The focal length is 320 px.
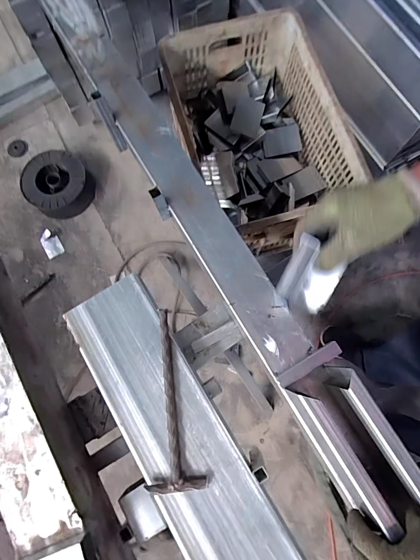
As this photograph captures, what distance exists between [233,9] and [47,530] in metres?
1.612

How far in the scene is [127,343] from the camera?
1.791 feet

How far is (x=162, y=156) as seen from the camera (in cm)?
57.5

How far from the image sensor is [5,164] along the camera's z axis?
134.0cm

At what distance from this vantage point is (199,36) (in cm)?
74.6

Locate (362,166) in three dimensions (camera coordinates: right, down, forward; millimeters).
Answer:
(327, -243, 685)

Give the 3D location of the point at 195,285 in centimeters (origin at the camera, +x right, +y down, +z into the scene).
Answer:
(-5.3, 2.1, 121.4)

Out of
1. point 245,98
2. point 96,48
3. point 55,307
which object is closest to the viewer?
point 96,48

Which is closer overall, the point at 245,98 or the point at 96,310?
the point at 96,310

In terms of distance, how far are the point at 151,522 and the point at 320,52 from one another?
1149 millimetres

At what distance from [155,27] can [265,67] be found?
482 mm

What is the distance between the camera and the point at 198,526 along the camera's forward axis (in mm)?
481

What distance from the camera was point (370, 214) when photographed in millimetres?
348

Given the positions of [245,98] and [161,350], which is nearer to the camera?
[161,350]

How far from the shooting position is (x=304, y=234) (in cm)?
41.5

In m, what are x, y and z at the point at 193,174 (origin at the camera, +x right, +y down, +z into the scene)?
(-0.030, -0.188, 0.568)

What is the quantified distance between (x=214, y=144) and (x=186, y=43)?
22.8 cm

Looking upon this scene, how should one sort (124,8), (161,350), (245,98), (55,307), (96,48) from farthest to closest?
(55,307) → (124,8) → (245,98) → (96,48) → (161,350)

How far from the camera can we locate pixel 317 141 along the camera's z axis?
32.29 inches

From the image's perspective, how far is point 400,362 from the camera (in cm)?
92.0

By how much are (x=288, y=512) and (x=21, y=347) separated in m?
1.056

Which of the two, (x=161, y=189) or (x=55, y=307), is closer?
(x=161, y=189)

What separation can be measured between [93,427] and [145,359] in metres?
0.163
